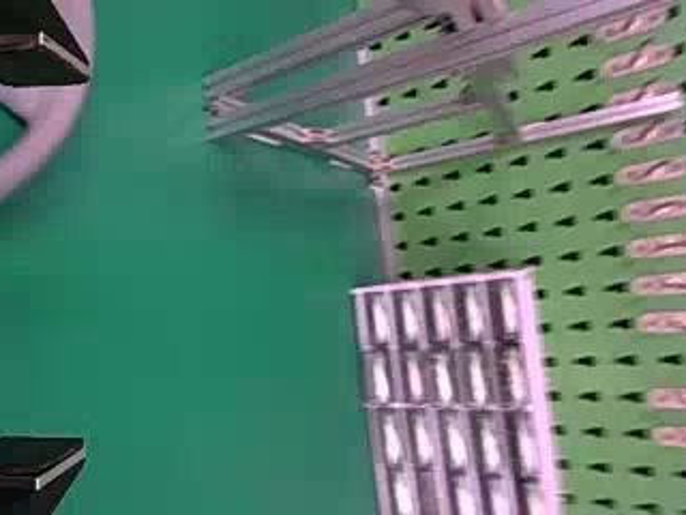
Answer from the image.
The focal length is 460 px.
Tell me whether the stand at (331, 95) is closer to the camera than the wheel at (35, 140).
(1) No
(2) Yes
1

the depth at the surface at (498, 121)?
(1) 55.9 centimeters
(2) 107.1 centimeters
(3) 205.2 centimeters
1

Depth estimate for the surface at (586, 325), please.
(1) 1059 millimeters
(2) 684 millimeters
2

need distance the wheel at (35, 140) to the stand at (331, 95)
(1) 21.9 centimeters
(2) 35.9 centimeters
1

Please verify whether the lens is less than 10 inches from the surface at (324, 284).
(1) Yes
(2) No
2

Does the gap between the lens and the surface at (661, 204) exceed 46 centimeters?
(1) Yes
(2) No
1

